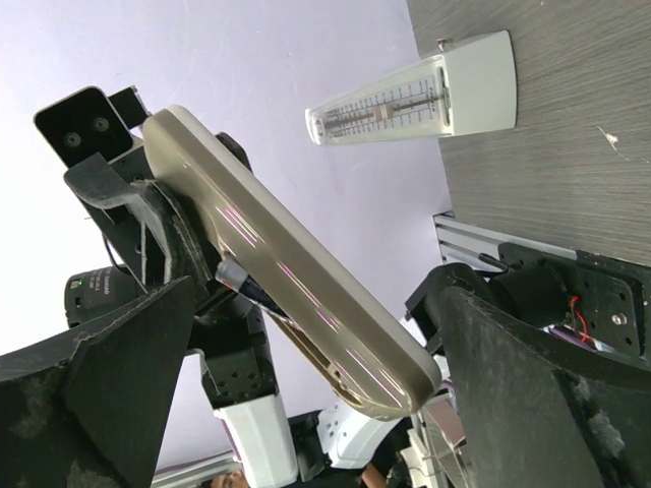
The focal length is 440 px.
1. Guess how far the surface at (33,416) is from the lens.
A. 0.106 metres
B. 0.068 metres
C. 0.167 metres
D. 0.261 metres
B
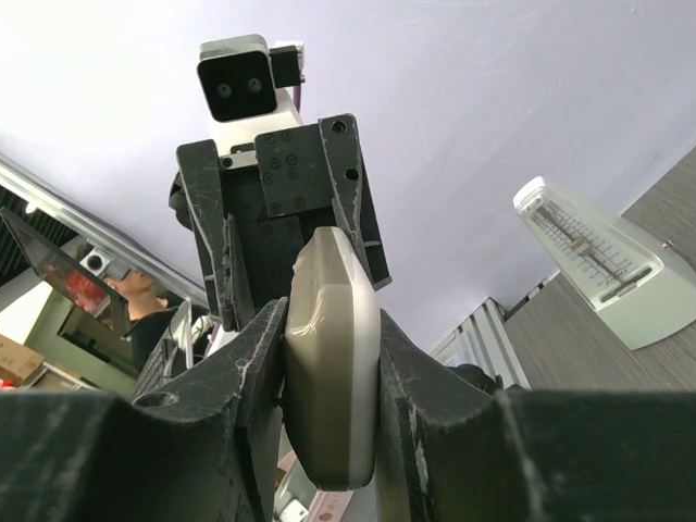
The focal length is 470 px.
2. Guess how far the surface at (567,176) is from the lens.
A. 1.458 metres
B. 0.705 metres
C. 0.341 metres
B
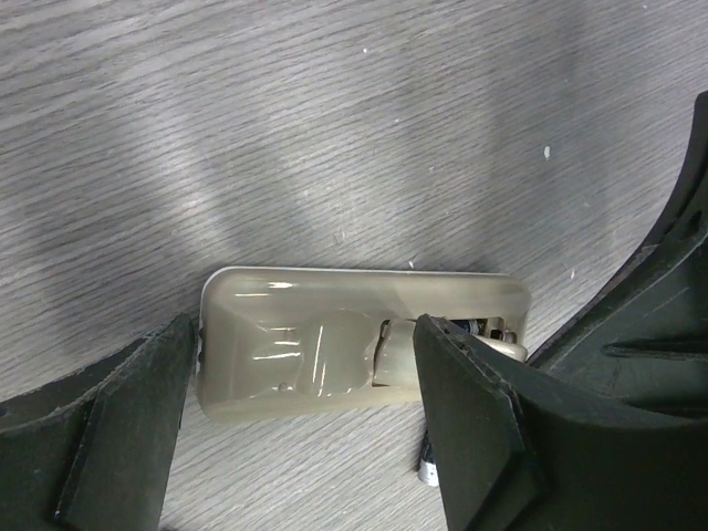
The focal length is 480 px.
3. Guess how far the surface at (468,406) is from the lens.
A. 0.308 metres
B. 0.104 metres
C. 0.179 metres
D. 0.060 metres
B
